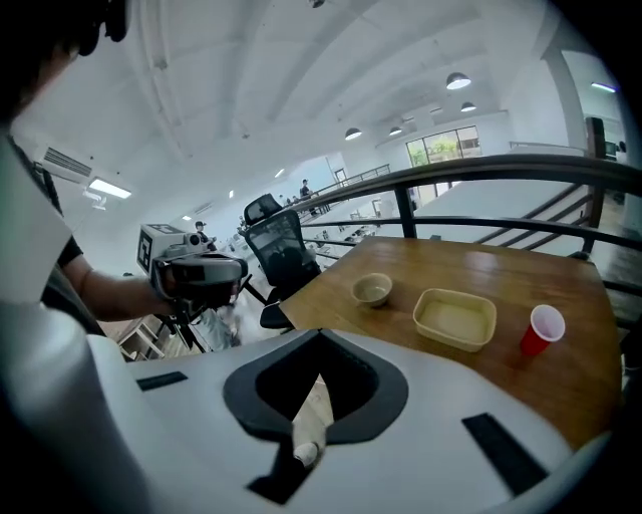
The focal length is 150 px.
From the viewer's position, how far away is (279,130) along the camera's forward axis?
377.3cm

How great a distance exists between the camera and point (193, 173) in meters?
3.310

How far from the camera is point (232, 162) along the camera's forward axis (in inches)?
150.00

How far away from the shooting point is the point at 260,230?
120.9 cm

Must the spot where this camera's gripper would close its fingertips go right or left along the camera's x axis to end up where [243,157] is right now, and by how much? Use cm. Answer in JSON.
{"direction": "left", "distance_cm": 228.2}

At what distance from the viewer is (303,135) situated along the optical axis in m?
4.288

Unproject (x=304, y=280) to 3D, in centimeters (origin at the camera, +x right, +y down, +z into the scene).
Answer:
(-11.8, 20.9, 128.2)

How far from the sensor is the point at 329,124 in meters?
4.331

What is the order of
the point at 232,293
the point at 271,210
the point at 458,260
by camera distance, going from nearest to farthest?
the point at 232,293, the point at 458,260, the point at 271,210

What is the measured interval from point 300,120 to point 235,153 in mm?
2234

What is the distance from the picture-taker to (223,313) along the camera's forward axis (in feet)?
7.786

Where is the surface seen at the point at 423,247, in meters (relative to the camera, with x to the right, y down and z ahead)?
(0.406, -0.033, 0.516)

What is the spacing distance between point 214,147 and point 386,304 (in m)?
5.126

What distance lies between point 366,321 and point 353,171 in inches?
264.35

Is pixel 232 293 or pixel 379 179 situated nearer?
pixel 232 293

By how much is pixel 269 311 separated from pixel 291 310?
26.25 inches

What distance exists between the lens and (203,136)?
265.7 cm

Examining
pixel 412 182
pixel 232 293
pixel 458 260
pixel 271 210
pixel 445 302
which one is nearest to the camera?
pixel 232 293

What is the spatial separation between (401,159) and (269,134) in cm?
542.5

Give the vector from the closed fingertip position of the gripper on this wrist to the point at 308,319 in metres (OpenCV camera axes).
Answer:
(-0.025, 0.156, 0.369)

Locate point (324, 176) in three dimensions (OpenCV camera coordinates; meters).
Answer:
(0.255, -3.279, 5.799)

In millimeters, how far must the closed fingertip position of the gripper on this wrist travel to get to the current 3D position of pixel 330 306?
401

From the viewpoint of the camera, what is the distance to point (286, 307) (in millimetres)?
578

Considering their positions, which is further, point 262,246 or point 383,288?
point 262,246

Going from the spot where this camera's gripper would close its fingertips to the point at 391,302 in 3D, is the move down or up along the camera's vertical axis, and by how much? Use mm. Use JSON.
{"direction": "down", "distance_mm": 77}

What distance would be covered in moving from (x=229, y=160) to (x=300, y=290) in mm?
5006

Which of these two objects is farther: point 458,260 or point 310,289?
point 310,289
